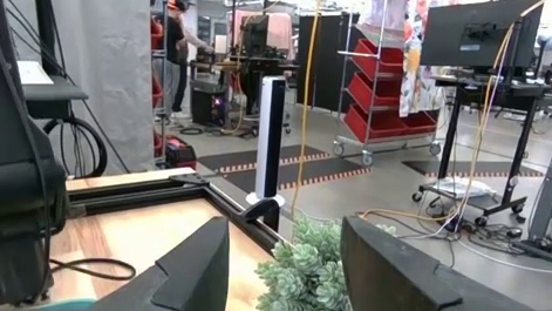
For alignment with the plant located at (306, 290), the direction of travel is right.
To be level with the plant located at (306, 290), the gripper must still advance 12.7 cm.
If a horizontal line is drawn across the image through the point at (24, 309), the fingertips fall above it.
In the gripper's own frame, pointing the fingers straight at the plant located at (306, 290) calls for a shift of 3.1 cm right and 12.1 cm down.
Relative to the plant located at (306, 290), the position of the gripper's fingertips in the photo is higher.
